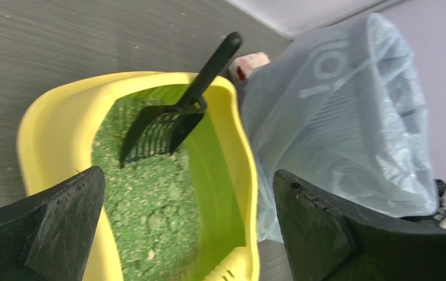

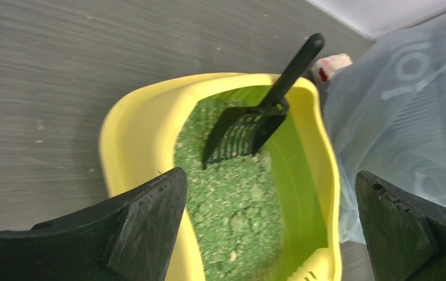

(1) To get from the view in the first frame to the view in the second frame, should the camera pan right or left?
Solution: Left
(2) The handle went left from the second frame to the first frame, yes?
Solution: Yes
